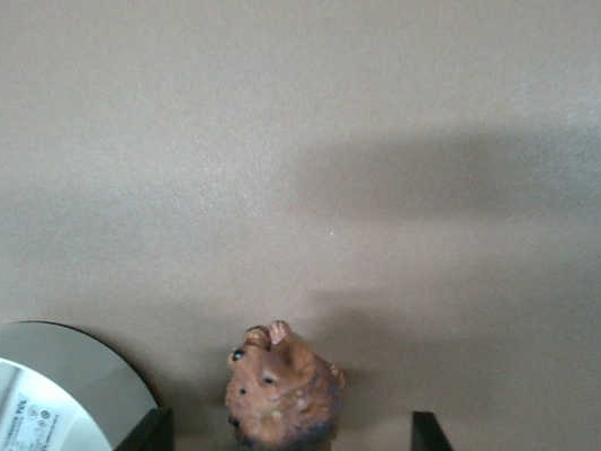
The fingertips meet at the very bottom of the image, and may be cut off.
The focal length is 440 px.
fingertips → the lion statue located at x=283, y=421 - 2.2 inches.
